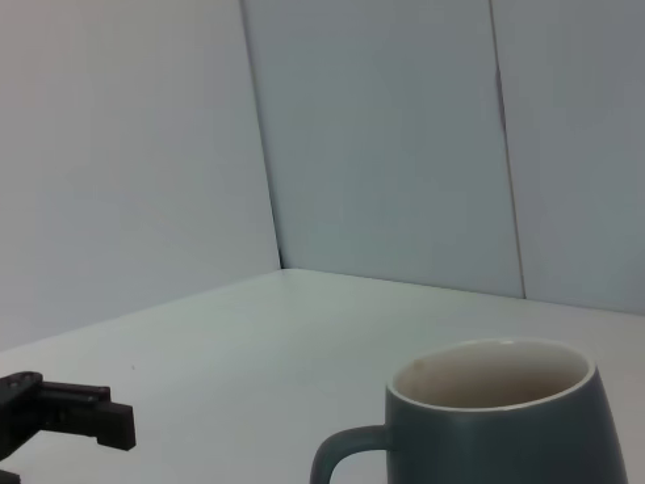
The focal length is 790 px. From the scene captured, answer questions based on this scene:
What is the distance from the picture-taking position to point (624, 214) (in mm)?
607

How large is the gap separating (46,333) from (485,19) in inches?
21.66

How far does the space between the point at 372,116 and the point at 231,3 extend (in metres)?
0.266

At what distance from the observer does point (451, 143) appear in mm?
735

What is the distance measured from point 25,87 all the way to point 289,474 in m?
0.558

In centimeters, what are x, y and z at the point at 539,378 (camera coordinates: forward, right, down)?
(32.6, 8.8, 5.5)

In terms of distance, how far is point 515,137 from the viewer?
673 millimetres

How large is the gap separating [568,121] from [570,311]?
0.502 ft

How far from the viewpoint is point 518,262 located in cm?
70.4

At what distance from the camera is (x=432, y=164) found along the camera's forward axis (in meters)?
0.761

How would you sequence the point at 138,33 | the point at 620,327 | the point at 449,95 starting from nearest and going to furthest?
the point at 620,327
the point at 449,95
the point at 138,33

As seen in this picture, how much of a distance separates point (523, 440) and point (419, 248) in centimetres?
53.6

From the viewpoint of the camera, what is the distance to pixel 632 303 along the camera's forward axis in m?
0.621

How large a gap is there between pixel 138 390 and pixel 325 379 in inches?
6.19

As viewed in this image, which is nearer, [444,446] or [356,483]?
[444,446]

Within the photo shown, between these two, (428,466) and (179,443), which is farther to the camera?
(179,443)

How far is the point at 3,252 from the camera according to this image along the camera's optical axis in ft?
2.697

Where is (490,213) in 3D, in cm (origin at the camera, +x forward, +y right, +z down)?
(71.6, 15.0, -2.6)

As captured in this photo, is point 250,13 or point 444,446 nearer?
point 444,446

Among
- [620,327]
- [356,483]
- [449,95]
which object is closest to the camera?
[356,483]

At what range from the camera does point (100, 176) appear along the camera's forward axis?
87.7 cm

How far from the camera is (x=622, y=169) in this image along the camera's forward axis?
60.1 cm

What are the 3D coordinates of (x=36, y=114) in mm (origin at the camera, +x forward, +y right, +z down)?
(832, -300, -133)
